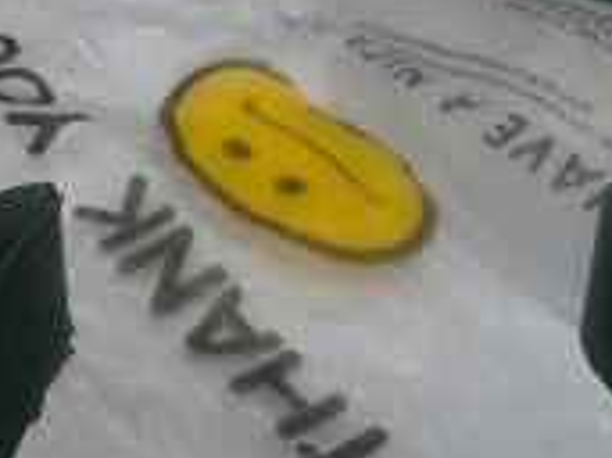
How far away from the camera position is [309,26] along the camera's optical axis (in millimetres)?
374

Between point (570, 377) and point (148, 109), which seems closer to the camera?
point (570, 377)

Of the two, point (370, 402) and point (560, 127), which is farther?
point (560, 127)

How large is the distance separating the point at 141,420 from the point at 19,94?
14.6 centimetres

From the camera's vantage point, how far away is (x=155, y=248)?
24.8 centimetres

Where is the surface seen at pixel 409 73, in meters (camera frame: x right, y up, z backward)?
(0.045, 0.068, -0.341)

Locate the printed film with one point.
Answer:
[259, 320]

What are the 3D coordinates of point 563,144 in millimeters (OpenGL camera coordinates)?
(99, 33, -305)

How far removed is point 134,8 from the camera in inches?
13.96

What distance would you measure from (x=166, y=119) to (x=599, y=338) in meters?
0.225

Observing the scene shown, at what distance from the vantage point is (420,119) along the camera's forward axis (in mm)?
336

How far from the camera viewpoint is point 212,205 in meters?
0.270

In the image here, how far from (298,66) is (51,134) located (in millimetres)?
121

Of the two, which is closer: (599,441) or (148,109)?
(599,441)

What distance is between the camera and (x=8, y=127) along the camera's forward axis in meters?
0.271

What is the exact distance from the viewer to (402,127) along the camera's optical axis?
336mm

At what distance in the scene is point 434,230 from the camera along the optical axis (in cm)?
29.3

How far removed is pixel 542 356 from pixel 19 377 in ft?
0.692
